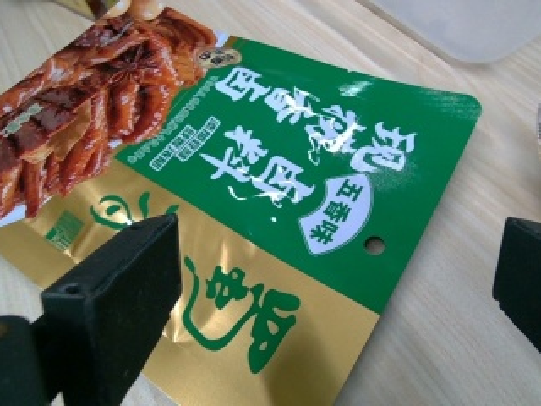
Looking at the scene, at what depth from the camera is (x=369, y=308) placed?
129 mm

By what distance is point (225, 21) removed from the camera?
0.235 m

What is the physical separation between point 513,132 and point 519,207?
0.041 m

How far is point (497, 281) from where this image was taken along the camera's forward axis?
0.289ft

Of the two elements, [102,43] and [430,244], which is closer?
[430,244]

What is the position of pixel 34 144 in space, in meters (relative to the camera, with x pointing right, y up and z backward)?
(-0.110, 0.027, -0.181)

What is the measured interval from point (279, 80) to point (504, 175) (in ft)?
0.375

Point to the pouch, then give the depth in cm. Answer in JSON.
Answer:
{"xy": [281, 195], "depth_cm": 15.4}

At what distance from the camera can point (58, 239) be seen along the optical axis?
15.9cm

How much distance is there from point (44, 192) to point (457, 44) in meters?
0.222

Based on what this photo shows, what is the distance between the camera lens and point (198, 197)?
156 millimetres

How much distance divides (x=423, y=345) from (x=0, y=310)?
16.5 cm

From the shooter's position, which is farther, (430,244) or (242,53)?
(242,53)

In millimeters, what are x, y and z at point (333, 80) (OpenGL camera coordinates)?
(32, 61, -182)

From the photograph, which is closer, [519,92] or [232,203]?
[232,203]

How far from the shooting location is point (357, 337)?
0.125 m

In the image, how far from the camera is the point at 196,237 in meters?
0.148

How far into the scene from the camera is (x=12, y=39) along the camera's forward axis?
252 millimetres
